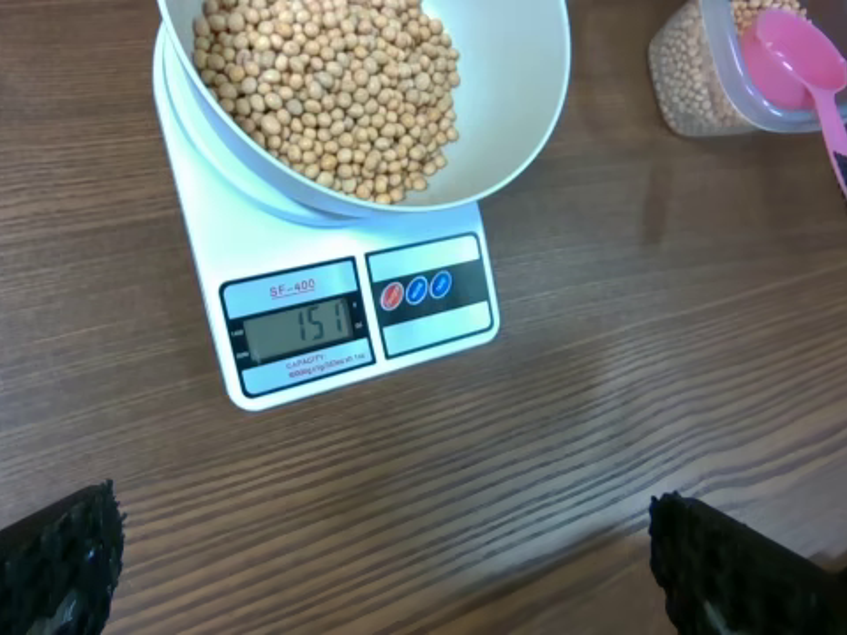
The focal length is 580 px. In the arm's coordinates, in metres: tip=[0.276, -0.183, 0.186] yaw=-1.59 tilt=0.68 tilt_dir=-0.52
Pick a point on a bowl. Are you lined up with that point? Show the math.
Bowl: pixel (510, 34)
Where the gripper would land if lowered vertically: (250, 436)
Error right in the picture ≈ 0.103 m
Error up in the picture ≈ 0.190 m
Picture right, in the arm's axes = (cos(yaw), sin(yaw)) = (cos(-1.59), sin(-1.59)) = (-0.019, -1.000)
Picture up, in the arm's axes = (-sin(yaw), cos(yaw)) = (1.000, -0.019)
Move = error right · picture right + error up · picture up = 0.103 · (-0.019, -1.000) + 0.190 · (1.000, -0.019) = (0.188, -0.107) m
Goal = tip + move = (0.276, -0.183) + (0.188, -0.107) = (0.464, -0.290) m
Length of the move = √(0.188² + (-0.107)²) = 0.216 m
Lined up (within 0.02 m)? 0.216 ≥ 0.02, so no
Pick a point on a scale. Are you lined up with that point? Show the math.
Scale: pixel (346, 298)
Where the gripper would land if lowered vertically: (250, 436)
Error right in the picture ≈ 0.042 m
Error up in the picture ≈ 0.068 m
Picture right, in the arm's axes = (cos(yaw), sin(yaw)) = (cos(-1.59), sin(-1.59)) = (-0.019, -1.000)
Picture up, in the arm's axes = (-sin(yaw), cos(yaw)) = (1.000, -0.019)
Move = error right · picture right + error up · picture up = 0.042 · (-0.019, -1.000) + 0.068 · (1.000, -0.019) = (0.067, -0.043) m
Goal = tip + move = (0.276, -0.183) + (0.067, -0.043) = (0.343, -0.226) m
Length of the move = √(0.067² + (-0.043)²) = 0.080 m
Lined up (within 0.02 m)? 0.080 ≥ 0.02, so no
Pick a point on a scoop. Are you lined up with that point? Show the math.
Scoop: pixel (805, 60)
Where the gripper would land if lowered vertically: (250, 436)
Error right in the picture ≈ 0.337 m
Error up in the picture ≈ 0.240 m
Picture right, in the arm's axes = (cos(yaw), sin(yaw)) = (cos(-1.59), sin(-1.59)) = (-0.019, -1.000)
Picture up, in the arm's axes = (-sin(yaw), cos(yaw)) = (1.000, -0.019)
Move = error right · picture right + error up · picture up = 0.337 · (-0.019, -1.000) + 0.240 · (1.000, -0.019) = (0.234, -0.342) m
Goal = tip + move = (0.276, -0.183) + (0.234, -0.342) = (0.510, -0.525) m
Length of the move = √(0.234² + (-0.342)²) = 0.414 m
Lined up (within 0.02 m)? 0.414 ≥ 0.02, so no
